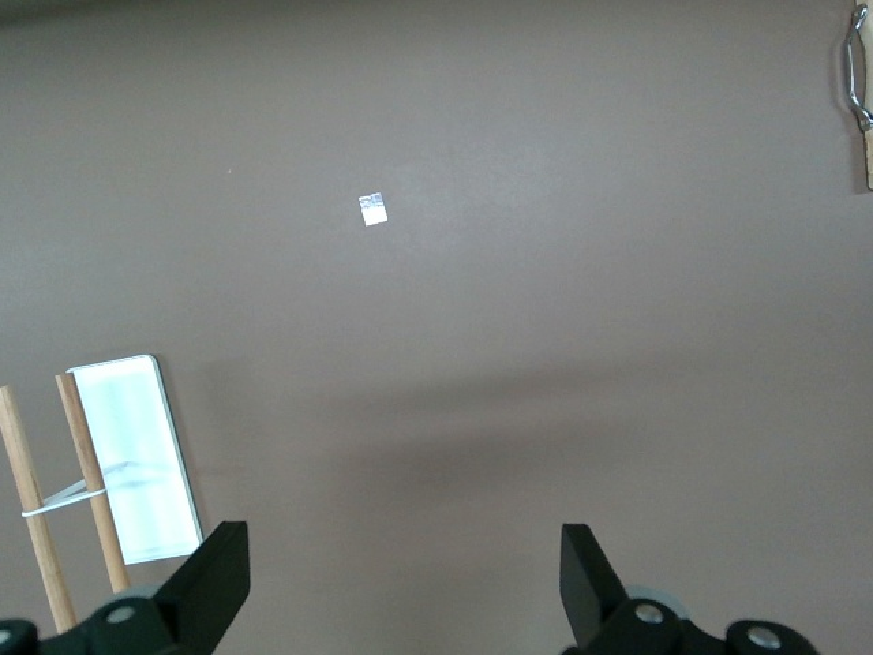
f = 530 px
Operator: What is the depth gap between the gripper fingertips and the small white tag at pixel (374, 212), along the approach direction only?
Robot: about 41.2 centimeters
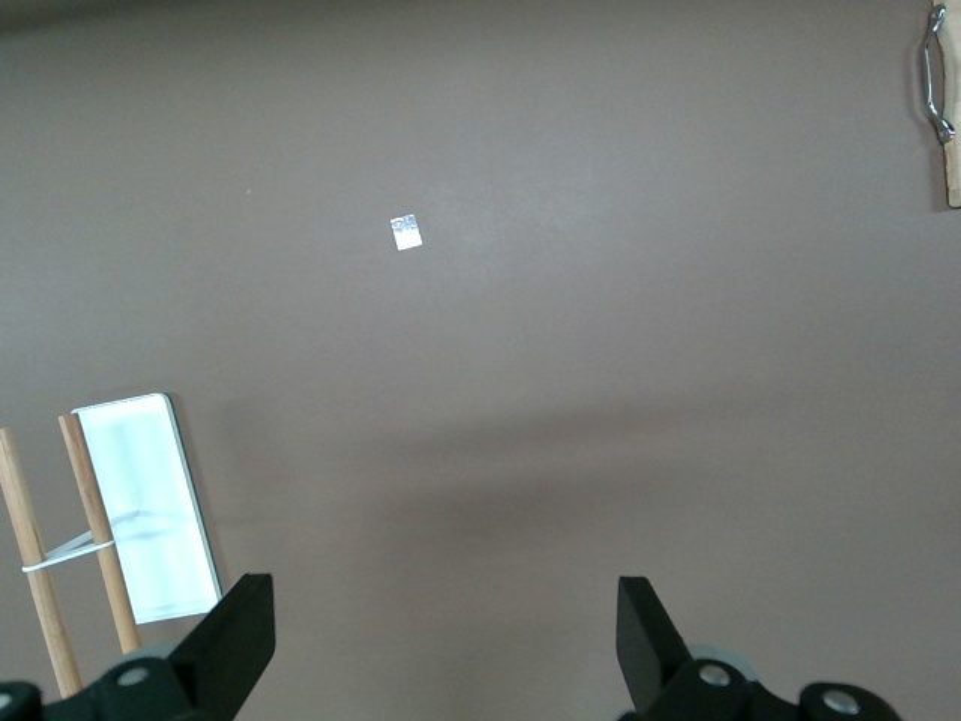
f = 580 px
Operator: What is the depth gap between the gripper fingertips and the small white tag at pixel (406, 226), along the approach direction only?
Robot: about 41.3 centimeters
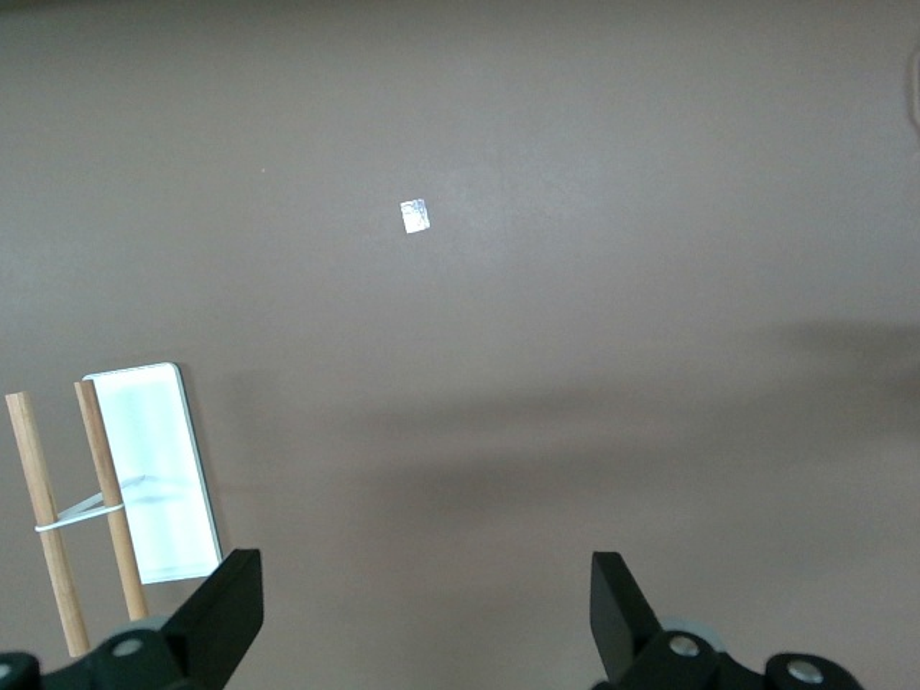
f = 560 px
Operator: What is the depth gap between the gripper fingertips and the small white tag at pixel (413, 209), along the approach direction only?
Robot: about 40.7 centimeters
